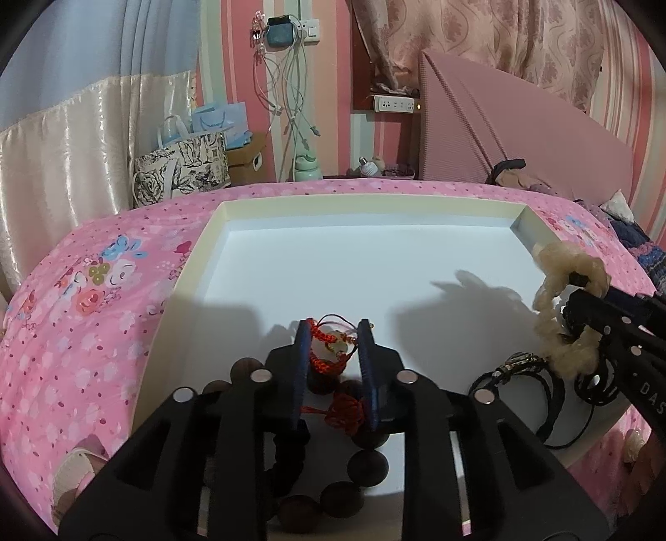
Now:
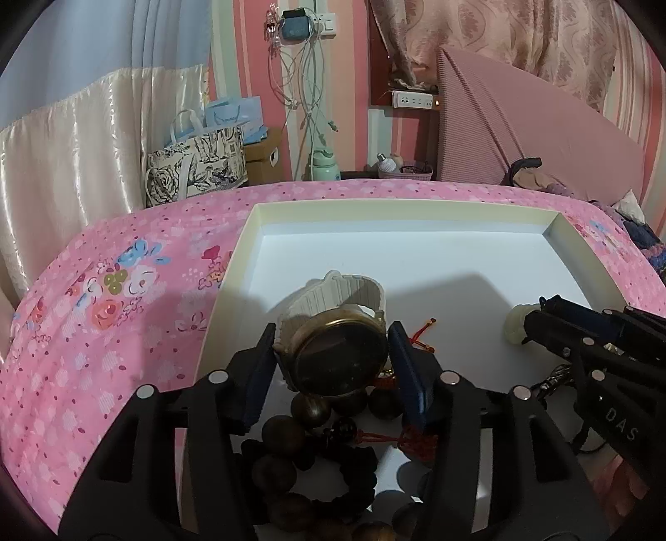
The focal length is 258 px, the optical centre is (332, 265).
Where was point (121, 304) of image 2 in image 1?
[103, 293]
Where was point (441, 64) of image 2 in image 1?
[422, 68]
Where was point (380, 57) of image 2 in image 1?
[362, 62]
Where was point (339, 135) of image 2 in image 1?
[321, 139]
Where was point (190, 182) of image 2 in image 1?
[174, 186]
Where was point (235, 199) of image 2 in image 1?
[209, 199]
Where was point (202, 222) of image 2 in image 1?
[178, 221]
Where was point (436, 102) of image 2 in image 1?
[417, 106]
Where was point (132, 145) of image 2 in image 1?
[119, 149]
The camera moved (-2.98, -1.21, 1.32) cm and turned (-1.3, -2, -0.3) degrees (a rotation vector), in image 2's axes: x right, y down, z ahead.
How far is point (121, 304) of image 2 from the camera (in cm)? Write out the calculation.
Same point in image 1: (103, 293)
Lens distortion: too large to triangulate
Estimated depth ≈ 16.6 cm
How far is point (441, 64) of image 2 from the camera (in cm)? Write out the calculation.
Same point in image 1: (422, 68)
Lens distortion: too large to triangulate
Estimated depth ≈ 59.5 cm
